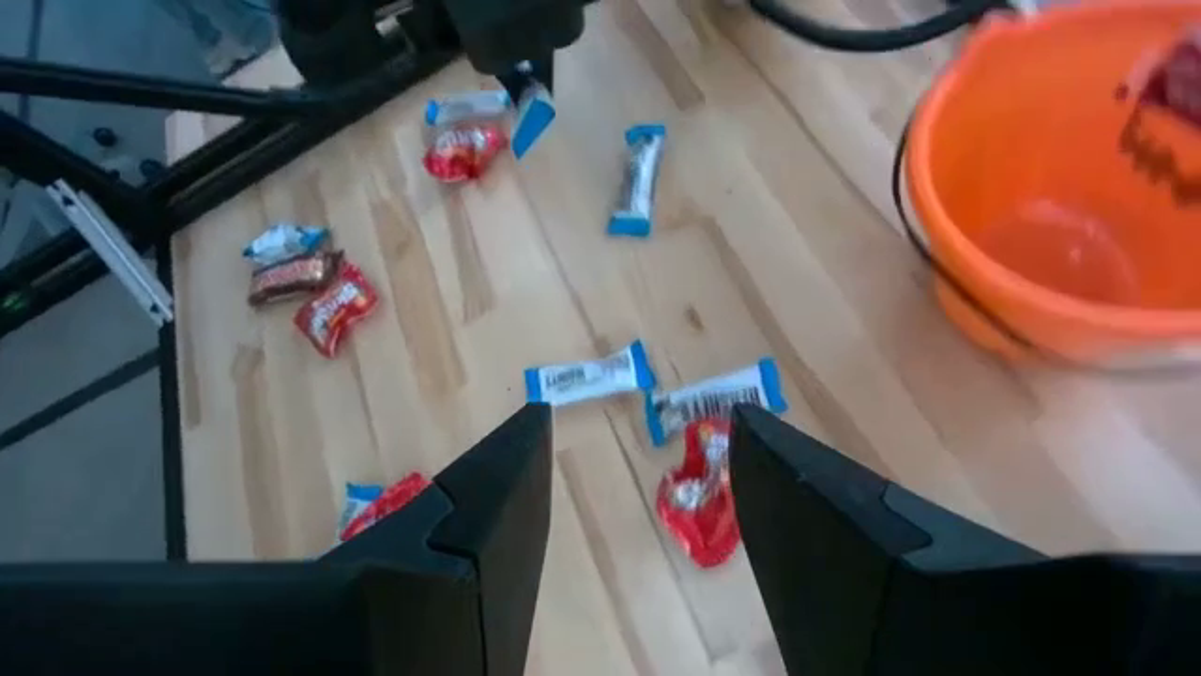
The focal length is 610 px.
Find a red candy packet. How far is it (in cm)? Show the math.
Position in the image: (695, 504)
Edge pixels: (689, 424), (703, 568)
Apparent span = sqrt((703 - 689)^2 + (568 - 424)^2) = 145 px
Real span ≈ 8.4 cm
Distance from the camera = focal length * real span / apparent span = 610 * 8.4 / 145 = 35.3 cm
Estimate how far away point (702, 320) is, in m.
0.423
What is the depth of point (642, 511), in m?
0.389
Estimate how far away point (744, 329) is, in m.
0.411
